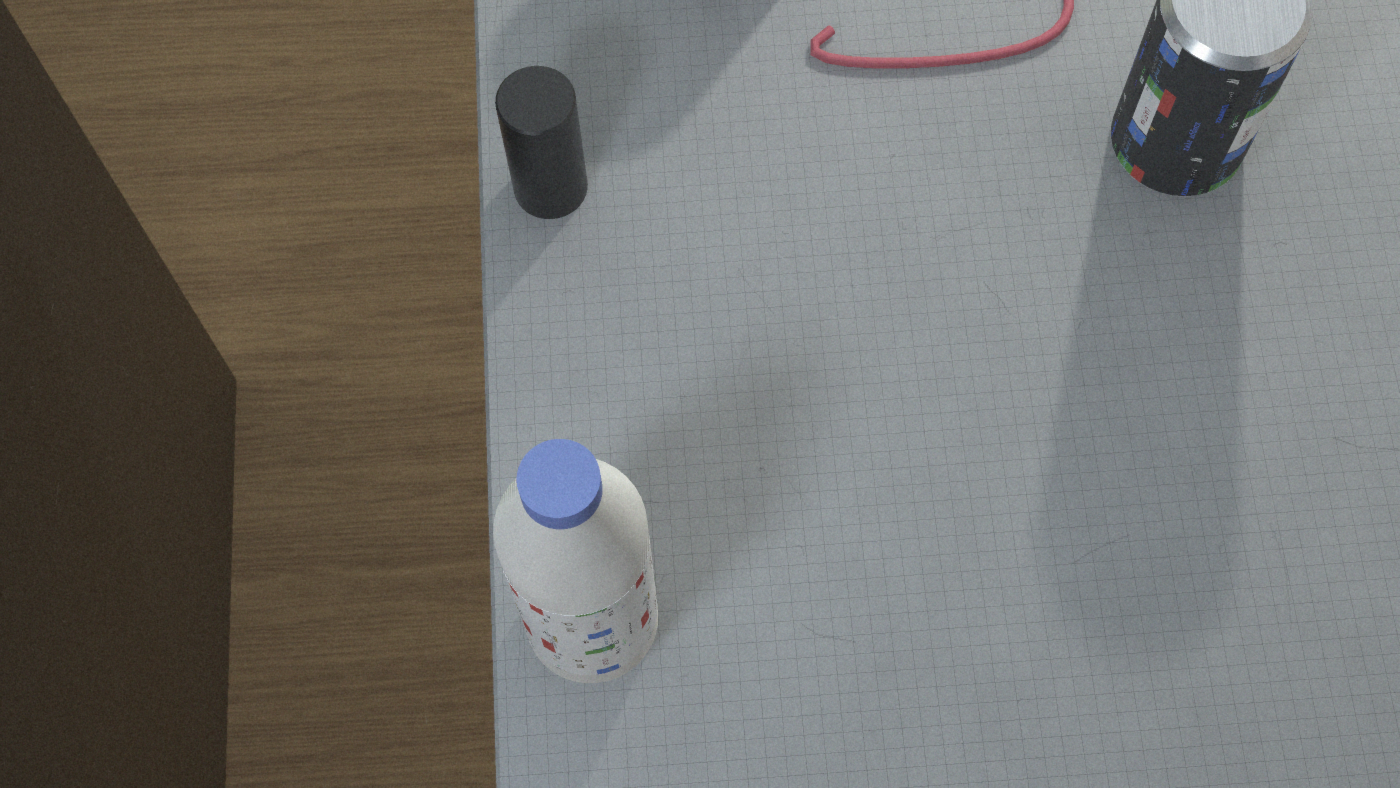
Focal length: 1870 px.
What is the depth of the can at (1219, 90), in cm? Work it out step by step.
Physical size ≈ 6.4 cm
Edge pixels: (1134, 59), (1268, 109)
Size in pixels = √((1268 - 1134)² + (109 - 59)²) = 143 px
Depth = focal length · physical size / size in pixels = 1870 · 6.4 / 143 = 83.7 cm
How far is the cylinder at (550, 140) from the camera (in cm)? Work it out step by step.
Physical size ≈ 3.5 cm
Edge pixels: (504, 148), (580, 136)
Size in pixels = √((580 - 504)² + (148 - 136)²) = 77 px
Depth = focal length · physical size / size in pixels = 1870 · 3.5 / 77 = 85.0 cm
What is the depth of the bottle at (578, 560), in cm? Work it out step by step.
Physical size ≈ 5.6 cm
Edge pixels: (508, 584), (648, 537)
Size in pixels = √((648 - 508)² + (584 - 537)²) = 148 px
Depth = focal length · physical size / size in pixels = 1870 · 5.6 / 148 = 70.8 cm
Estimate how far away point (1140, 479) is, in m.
0.857
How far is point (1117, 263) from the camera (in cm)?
90.0
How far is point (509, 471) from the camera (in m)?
0.863
